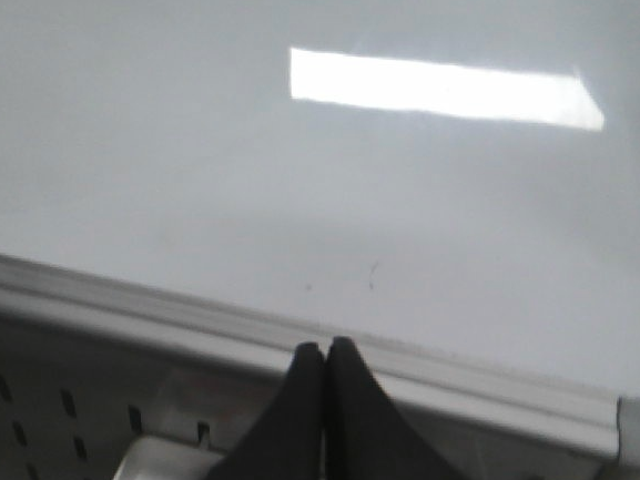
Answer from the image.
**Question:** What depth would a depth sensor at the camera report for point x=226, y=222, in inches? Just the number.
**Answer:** 8.3

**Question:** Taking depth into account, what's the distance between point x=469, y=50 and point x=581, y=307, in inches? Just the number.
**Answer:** 4.3

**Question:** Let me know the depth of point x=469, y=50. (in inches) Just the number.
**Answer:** 8.5

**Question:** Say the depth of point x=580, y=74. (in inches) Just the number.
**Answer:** 8.4

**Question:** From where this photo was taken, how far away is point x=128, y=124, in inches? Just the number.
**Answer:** 8.6

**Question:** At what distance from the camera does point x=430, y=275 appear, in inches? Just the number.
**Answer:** 8.0

